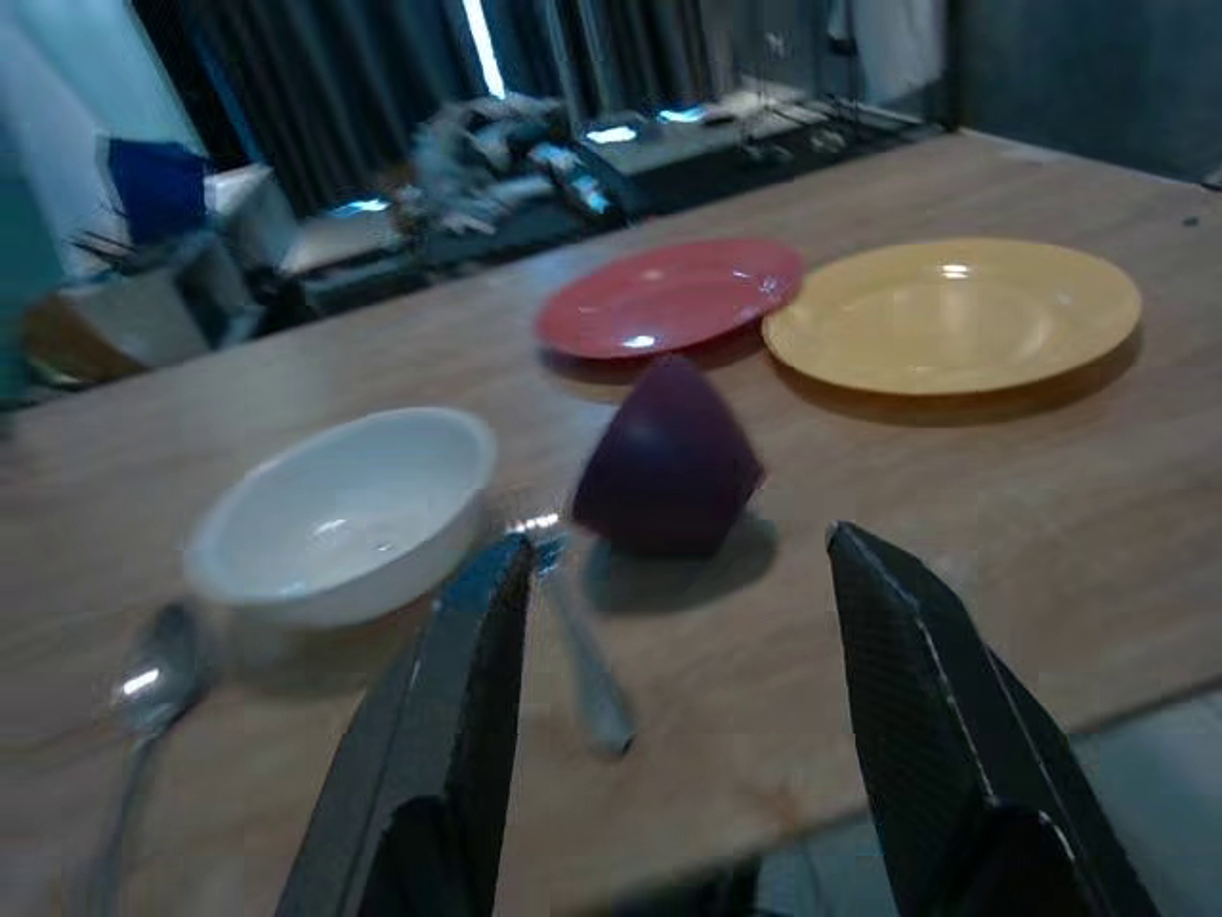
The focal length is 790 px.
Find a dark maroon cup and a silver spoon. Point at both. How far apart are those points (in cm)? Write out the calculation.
Dark maroon cup: pixel (673, 472), depth ≈ 32.4 cm
Silver spoon: pixel (167, 677), depth ≈ 37.2 cm
Offset across the image ≈ 25.6 cm
Depth offset = 37.2 − 32.4 = 4.8 cm
Total distance = √(offset across the image² + depth offset²) = √(25.6² + 4.8²) = 26.0 cm
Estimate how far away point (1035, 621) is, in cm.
29.5
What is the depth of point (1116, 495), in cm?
33.9
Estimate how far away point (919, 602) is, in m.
0.086
